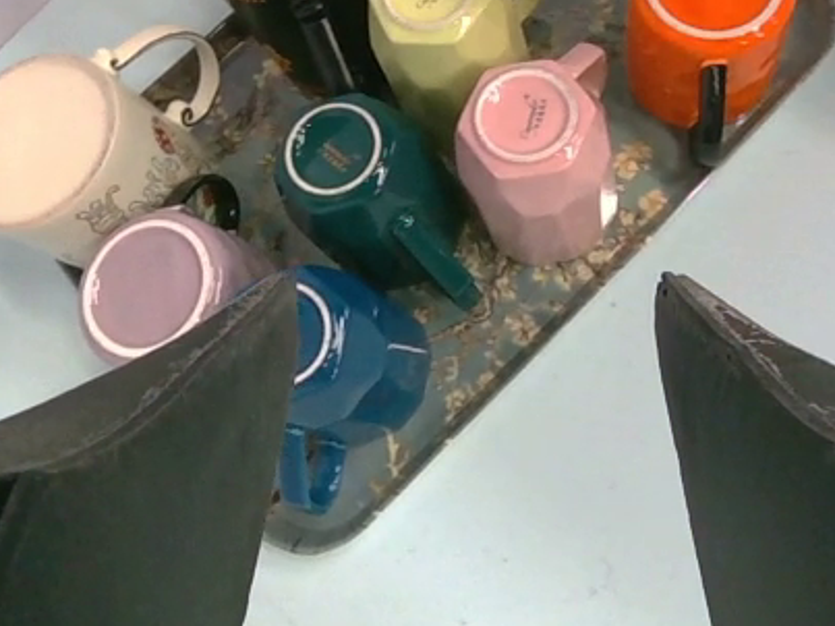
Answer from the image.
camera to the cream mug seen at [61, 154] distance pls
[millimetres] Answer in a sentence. In this image, the depth of the cream mug seen at [61, 154] is roughly 410 millimetres.
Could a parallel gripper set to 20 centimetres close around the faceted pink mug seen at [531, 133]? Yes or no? yes
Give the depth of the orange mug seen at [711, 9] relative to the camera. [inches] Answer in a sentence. In this image, the depth of the orange mug seen at [711, 9] is roughly 16.0 inches.
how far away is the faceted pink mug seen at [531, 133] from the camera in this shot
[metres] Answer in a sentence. The faceted pink mug seen at [531, 133] sits 0.369 metres from the camera.
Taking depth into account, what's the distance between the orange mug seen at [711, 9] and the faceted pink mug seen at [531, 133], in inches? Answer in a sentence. As the crow flies, the orange mug seen at [711, 9] to the faceted pink mug seen at [531, 133] is 4.7 inches.
